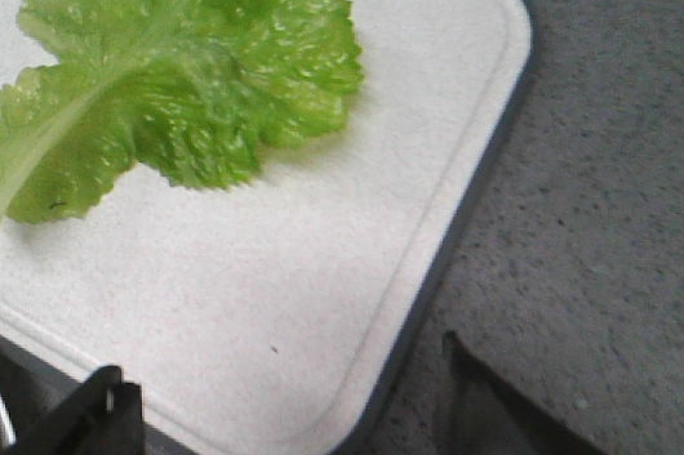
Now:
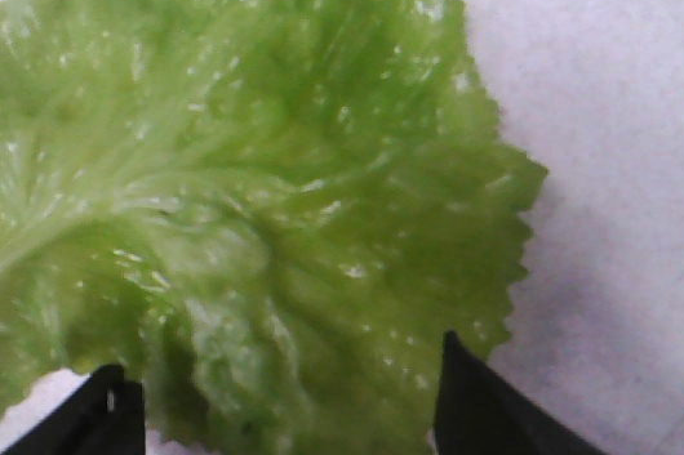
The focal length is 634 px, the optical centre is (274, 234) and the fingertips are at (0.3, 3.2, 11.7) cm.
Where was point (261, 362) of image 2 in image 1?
[236, 97]
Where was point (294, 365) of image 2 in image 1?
[254, 100]
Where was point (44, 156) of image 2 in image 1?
[104, 51]
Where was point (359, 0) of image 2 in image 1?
out of view
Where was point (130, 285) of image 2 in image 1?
[160, 113]
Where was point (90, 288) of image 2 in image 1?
[140, 116]
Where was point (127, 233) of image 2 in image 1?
[156, 70]
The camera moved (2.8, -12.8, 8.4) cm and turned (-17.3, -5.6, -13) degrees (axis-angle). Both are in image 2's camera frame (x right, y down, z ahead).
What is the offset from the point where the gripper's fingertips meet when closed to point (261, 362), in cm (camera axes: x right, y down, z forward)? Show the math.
Same point in image 1: (236, 97)
Lens distortion: small
With the camera's turn undone = (236, 97) rotated by (17.3, 5.6, 13) degrees = (357, -122)
Shift in y = -122 - 362 = -484 px
Pixels from centre = -122 - 234 = -356 px
Depth = (focal length * move down - pixels from centre * move ahead) / shift = (634 * (-12.8) - (-356) * 8.4) / (-484) = (-8115.2 - (-2990.4)) / (-484) = -5124.8 / (-484) = 10.6 cm
Right of the camera = (x - centre x) * depth / focal length = (261 - 274) * 10.6 / 634 = -0.2 cm
Down from the camera = (y - centre y) * depth / focal length = (362 - 234) * 10.6 / 634 = 2.1 cm
Offset = (right, down, depth) - fingertips = (-0.2, 2.1, 10.6) - (0.3, 3.2, 11.7) = (-0.5, -1.1, -1.1) cm
Would the fingertips close on that exact spot? maybe
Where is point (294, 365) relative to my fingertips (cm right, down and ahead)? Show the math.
Same point in image 1: (254, 100)
Lens distortion: small
With the camera's turn undone = (254, 100) rotated by (17.3, 5.6, 13) degrees = (376, -114)
Shift in y = -114 - 365 = -479 px
Pixels from centre = -114 - 234 = -348 px
Depth = (focal length * move down - pixels from centre * move ahead) / shift = (634 * (-12.8) - (-348) * 8.4) / (-479) = (-8115.2 - (-2923.2)) / (-479) = -5192 / (-479) = 10.8 cm
Right of the camera = (x - centre x) * depth / focal length = (294 - 274) * 10.8 / 634 = 0.3 cm
Down from the camera = (y - centre y) * depth / focal length = (365 - 234) * 10.8 / 634 = 2.2 cm
Offset = (right, down, depth) - fingertips = (0.3, 2.2, 10.8) - (0.3, 3.2, 11.7) = (0.0, -1.0, -0.9) cm
Would the fingertips close on that exact spot? maybe
